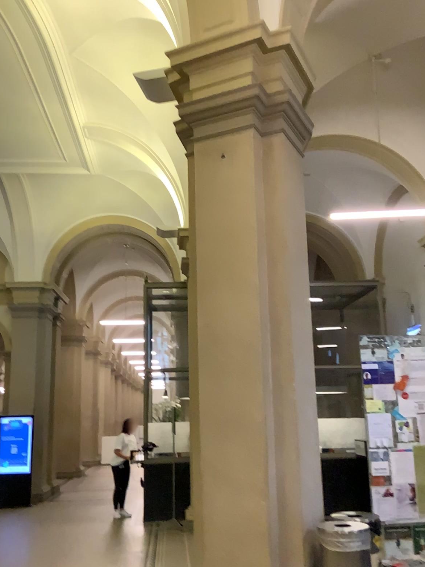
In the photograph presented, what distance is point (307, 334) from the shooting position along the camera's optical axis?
474 cm

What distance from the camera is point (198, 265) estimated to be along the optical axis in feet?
15.6

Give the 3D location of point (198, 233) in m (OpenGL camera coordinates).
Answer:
(-0.11, 0.41, -4.76)

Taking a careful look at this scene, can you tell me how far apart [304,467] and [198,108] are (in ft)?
9.92

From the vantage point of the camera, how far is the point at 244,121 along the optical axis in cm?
479

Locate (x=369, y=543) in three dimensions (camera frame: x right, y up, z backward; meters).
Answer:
(1.09, -1.81, -3.98)

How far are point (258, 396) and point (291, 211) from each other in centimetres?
166

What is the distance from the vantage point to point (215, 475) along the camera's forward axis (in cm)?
427

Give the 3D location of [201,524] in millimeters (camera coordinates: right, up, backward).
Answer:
(-84, -1805, -4292)

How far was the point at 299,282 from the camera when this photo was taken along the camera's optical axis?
4.80m

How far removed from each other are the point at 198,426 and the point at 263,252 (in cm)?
146

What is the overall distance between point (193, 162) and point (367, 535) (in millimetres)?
3167

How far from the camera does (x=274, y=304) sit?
459 centimetres

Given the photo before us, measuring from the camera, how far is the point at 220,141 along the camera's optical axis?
15.7 feet

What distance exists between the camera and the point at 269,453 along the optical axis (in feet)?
13.6

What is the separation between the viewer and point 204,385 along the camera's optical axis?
14.7 feet
